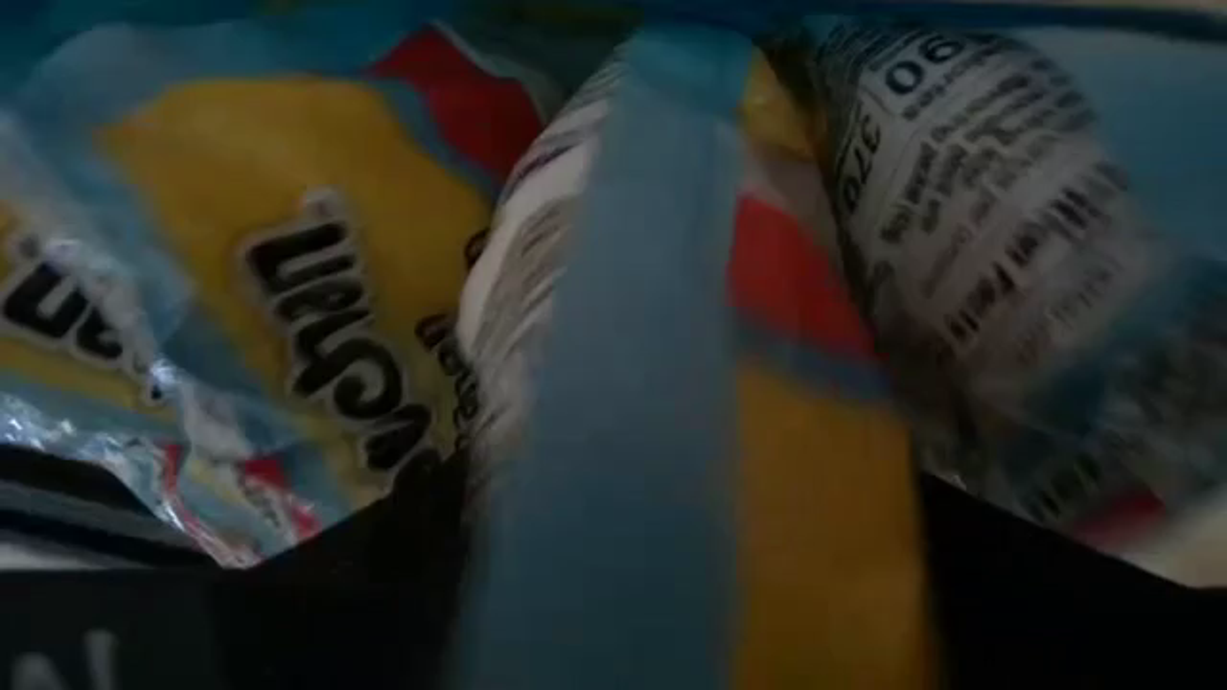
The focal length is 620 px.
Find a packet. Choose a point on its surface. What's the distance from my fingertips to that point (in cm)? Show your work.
Where the fingertips would meet: pixel (675, 459), depth ≈ 11.0 cm
Packet: pixel (271, 156), depth ≈ 11.5 cm
Ahead = object depth - fingertip depth = 11.5 - 11.0 = 0.5 cm
Right of the fingertips ≈ -7.5 cm
Down from the fingertips ≈ -5.6 cm
Straight-line distance = √(ahead² + right² + down²) = √(0.5² + (-7.5)² + (-5.6)²) = 9.4 cm
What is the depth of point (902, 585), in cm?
6.6
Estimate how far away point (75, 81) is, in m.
0.109
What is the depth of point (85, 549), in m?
0.317
